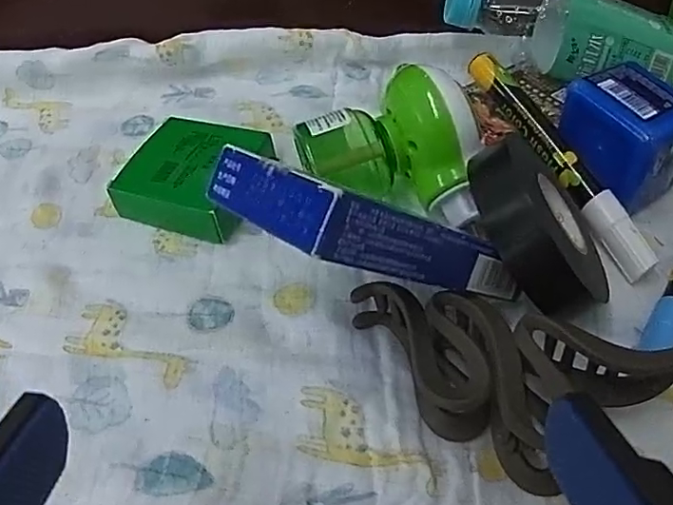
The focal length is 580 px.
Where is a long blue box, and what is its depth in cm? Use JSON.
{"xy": [350, 228], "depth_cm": 13.9}
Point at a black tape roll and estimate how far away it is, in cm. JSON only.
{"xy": [542, 232], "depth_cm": 17.4}
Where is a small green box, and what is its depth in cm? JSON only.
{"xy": [185, 176], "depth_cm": 25.4}
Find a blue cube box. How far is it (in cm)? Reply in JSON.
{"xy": [630, 132], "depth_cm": 22.0}
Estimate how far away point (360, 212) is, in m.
0.140
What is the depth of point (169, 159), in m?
0.263
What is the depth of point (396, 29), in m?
0.330
